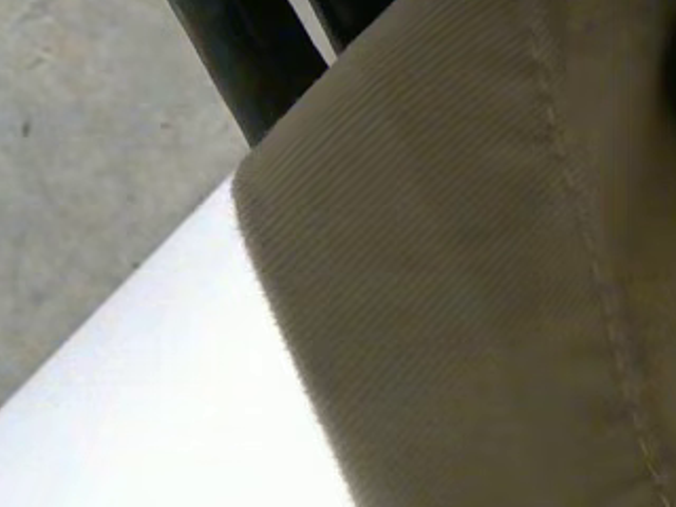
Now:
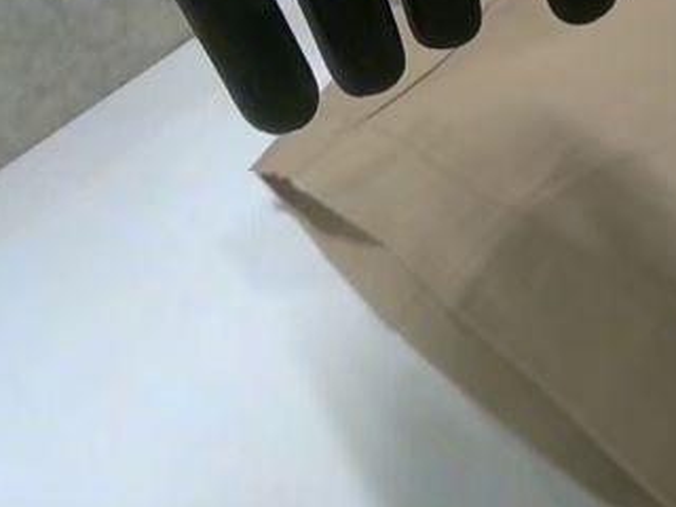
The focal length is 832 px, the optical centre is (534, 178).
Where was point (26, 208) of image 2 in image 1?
[61, 470]
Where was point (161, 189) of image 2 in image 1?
[266, 416]
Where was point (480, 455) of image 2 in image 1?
out of view
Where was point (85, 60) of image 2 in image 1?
[86, 247]
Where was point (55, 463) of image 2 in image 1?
out of view
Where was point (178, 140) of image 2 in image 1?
[261, 338]
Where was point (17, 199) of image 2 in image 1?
[42, 456]
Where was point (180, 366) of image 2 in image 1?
out of view
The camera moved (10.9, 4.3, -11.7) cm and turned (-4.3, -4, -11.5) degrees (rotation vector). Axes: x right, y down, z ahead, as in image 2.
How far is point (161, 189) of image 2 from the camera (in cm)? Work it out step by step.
Match in image 1: (266, 416)
Lens distortion: small
Without the rotation = (266, 416) rotated by (4.3, 4, 11.5) degrees = (298, 296)
Disparity in x = 298 - 161 = 137 px
Pixels from centre = 298 - 534 = -236 px
Depth = (focal length * move right - pixels from centre * move ahead) / disparity = (832 * 10.9 - (-236) * (-11.7)) / 137 = (9068.8 - 2761.2) / 137 = 6307.6 / 137 = 46.0 cm
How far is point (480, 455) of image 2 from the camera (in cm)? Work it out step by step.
Match in image 1: out of view, so can't triangulate
Depth ~ 28.5 cm
